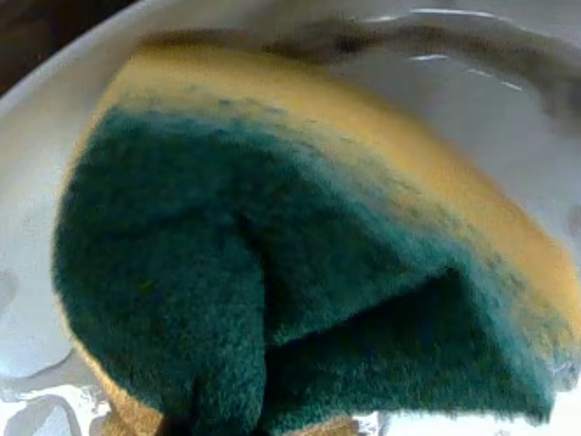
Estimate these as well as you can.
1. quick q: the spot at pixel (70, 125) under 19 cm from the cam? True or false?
True
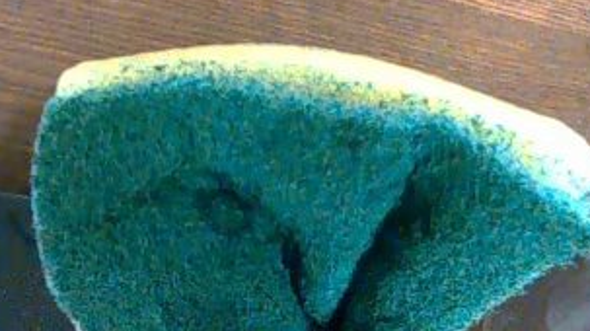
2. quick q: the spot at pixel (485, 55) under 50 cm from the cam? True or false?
True
